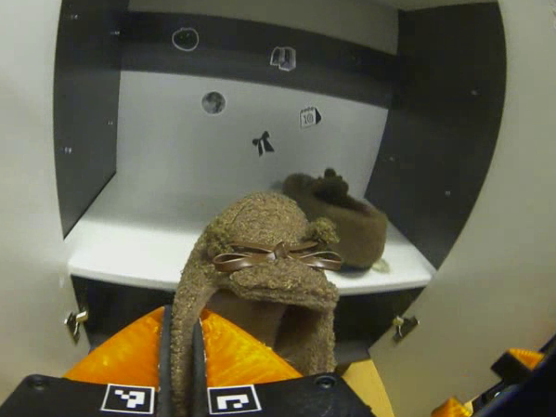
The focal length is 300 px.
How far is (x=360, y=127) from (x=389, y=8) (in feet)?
0.922

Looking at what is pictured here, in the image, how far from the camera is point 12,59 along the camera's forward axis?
102 mm

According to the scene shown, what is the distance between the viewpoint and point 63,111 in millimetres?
206

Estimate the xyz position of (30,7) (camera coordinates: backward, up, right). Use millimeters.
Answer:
(-95, 146, -145)

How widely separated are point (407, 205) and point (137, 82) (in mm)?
502

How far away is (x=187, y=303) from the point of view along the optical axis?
0.133 meters

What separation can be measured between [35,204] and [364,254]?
1.096ft

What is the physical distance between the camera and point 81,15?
18.1 cm

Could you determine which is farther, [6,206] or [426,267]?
[426,267]

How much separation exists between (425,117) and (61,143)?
504mm

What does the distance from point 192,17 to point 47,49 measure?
31.7 centimetres

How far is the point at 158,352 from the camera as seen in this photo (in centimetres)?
9.3

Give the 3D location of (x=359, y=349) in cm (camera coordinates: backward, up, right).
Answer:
(-50.1, -30.3, 17.7)

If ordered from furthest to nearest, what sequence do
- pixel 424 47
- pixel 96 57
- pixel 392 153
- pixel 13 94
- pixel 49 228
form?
1. pixel 392 153
2. pixel 424 47
3. pixel 96 57
4. pixel 49 228
5. pixel 13 94

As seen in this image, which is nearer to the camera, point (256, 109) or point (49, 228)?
point (49, 228)

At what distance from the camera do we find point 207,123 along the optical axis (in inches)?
18.28

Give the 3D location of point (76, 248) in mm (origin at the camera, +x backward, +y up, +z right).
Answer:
(-268, -56, -215)

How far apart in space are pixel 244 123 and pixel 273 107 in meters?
0.060

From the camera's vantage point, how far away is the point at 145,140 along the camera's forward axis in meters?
0.452

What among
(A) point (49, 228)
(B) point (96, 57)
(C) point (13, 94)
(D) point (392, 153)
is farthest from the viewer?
(D) point (392, 153)

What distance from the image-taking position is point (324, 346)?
5.67 inches

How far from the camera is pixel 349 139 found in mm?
537

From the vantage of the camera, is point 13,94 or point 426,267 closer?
point 13,94
